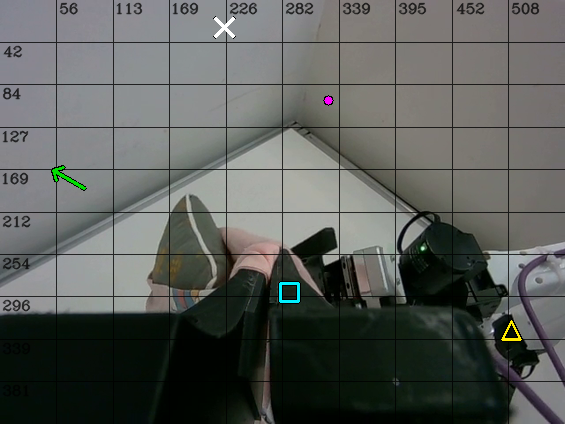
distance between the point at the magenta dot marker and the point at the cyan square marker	1.029 m
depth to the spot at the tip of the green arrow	0.634 m
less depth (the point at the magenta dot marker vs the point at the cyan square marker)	the point at the cyan square marker
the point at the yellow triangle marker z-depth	0.595 m
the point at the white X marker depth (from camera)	0.719 m
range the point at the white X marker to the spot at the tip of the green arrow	0.442 m
